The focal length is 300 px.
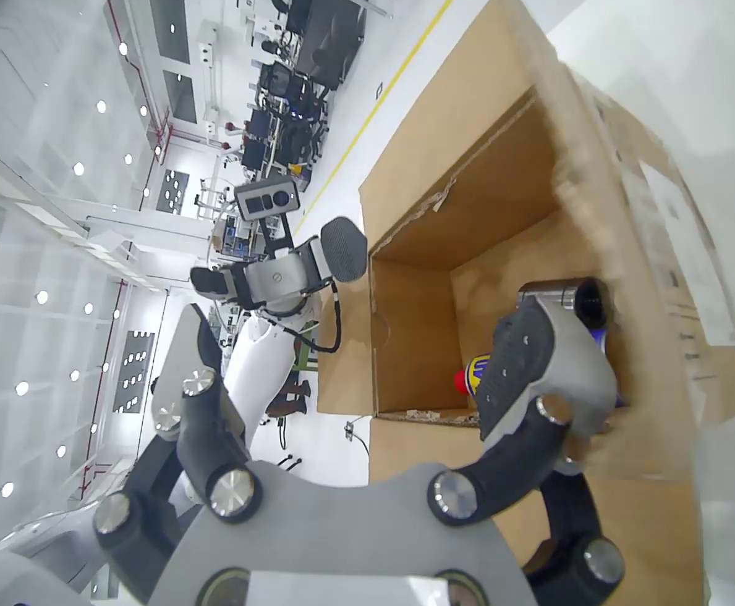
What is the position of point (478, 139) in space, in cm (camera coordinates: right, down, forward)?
(9.9, -14.7, 25.7)

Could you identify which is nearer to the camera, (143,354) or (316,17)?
(316,17)

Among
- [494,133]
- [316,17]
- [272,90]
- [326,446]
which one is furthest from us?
[272,90]

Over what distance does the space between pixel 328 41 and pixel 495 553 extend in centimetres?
461.9

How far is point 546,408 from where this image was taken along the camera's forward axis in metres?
0.07

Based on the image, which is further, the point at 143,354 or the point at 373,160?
the point at 143,354

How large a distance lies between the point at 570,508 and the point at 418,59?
2835mm

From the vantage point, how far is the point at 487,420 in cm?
8.9

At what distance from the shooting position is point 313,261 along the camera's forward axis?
0.932 ft

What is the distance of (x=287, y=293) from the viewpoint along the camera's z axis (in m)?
0.28

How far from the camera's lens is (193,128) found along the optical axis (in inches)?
221.73

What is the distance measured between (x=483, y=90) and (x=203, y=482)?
32.9cm

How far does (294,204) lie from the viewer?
310mm

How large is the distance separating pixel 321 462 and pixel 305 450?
543 millimetres

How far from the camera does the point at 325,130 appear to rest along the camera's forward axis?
14.635 ft

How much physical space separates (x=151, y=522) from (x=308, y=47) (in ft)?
15.57

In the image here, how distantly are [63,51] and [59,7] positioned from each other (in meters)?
0.50

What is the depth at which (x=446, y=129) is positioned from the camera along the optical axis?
297 millimetres

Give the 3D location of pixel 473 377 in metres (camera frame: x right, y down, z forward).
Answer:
(0.125, 0.091, 0.358)

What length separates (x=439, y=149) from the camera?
1.007ft

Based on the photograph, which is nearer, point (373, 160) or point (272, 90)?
point (373, 160)

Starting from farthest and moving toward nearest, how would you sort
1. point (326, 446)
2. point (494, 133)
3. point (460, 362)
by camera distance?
point (326, 446)
point (460, 362)
point (494, 133)

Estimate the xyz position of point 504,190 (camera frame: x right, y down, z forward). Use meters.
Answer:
(0.138, -0.114, 0.297)
